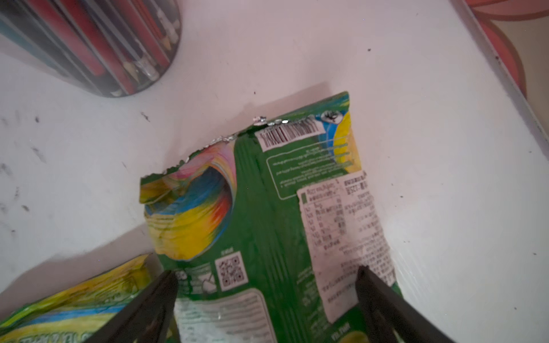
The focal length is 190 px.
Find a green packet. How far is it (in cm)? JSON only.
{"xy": [266, 231], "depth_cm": 9.1}
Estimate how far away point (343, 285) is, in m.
0.091
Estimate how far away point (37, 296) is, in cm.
12.7
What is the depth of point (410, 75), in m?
0.122
